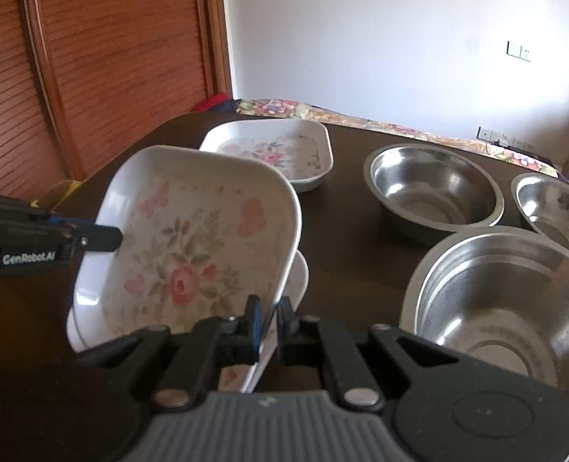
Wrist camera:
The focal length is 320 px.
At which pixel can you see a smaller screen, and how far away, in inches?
No smaller screen in view, so I can't say.

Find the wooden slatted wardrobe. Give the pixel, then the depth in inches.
(48, 64), 21.6 inches

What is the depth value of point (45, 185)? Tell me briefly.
27.1 inches.

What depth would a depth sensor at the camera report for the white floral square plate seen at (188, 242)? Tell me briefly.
Close to 6.7 inches.

